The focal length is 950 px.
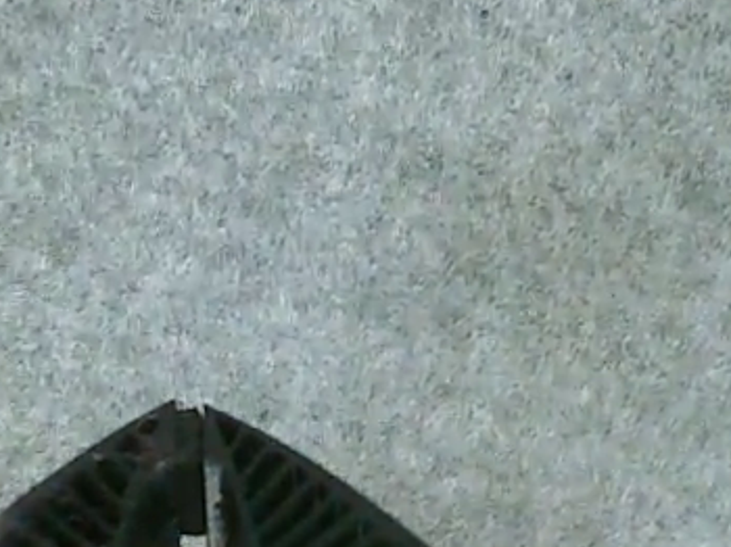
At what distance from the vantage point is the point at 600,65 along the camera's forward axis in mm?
221

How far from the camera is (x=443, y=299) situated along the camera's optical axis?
0.717 feet

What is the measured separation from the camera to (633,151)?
0.226m

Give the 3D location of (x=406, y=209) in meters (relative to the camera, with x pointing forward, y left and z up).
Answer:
(0.213, -0.009, 0.014)

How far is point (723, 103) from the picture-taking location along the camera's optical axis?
23.0 cm

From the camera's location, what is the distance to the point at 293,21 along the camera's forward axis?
200 millimetres

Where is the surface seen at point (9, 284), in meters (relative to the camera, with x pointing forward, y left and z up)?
(0.191, 0.074, -0.002)

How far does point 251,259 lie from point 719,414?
12.3 centimetres

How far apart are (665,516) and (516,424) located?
0.157 feet

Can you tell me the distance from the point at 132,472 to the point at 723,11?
17.8 centimetres

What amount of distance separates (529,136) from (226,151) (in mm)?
68

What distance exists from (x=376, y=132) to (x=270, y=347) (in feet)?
0.173

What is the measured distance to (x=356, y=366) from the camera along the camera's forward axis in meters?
0.215

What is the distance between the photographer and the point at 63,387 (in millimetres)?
197

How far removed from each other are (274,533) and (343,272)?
0.109 metres

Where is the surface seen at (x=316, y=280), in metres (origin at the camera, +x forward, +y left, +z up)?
(0.209, 0.011, -0.002)

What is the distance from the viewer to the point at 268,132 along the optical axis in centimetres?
20.2

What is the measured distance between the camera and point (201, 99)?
0.197 meters
